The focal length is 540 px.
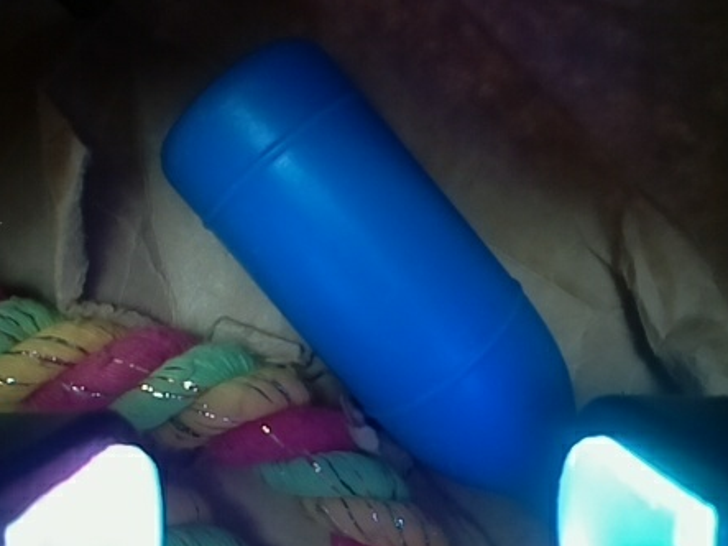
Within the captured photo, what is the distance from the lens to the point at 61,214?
82 millimetres

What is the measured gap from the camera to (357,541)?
0.089 m

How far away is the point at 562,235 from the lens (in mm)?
110

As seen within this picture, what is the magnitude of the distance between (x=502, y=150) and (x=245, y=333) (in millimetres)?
60

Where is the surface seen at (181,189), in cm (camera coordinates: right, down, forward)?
(-2.8, -1.3, 8.3)

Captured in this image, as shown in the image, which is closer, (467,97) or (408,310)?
(408,310)

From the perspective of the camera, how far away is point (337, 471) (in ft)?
0.289

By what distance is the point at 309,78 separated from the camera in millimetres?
79

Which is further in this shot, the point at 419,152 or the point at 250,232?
the point at 419,152

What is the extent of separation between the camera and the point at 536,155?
0.106 metres

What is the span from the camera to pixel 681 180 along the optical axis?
108mm

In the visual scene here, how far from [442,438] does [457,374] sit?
11mm

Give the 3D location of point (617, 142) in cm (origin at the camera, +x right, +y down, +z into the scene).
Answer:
(5.0, -2.6, 10.7)

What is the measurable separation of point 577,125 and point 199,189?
73mm

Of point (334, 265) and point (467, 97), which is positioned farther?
point (467, 97)

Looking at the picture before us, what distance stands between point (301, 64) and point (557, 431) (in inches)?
2.73

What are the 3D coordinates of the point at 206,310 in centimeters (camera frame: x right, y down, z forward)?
(-3.0, 0.7, 10.2)

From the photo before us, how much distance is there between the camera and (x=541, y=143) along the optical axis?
0.106 metres

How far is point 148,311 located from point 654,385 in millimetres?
102

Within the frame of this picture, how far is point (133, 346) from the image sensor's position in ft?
0.278
